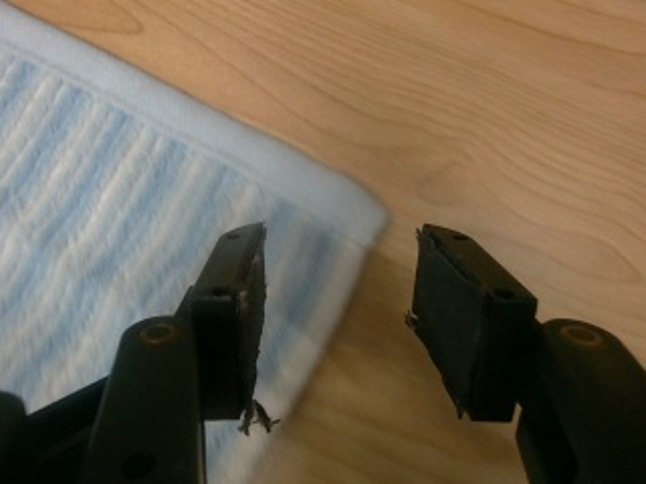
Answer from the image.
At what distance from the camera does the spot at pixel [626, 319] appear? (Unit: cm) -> 12.3 centimetres.
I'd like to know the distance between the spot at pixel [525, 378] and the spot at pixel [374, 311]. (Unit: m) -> 0.052 metres.
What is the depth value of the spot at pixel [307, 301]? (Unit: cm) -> 12.4 centimetres.
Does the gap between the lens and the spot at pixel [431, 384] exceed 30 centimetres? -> Nope.
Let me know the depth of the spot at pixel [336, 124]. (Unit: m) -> 0.131 metres.
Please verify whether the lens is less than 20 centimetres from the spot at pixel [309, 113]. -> Yep.
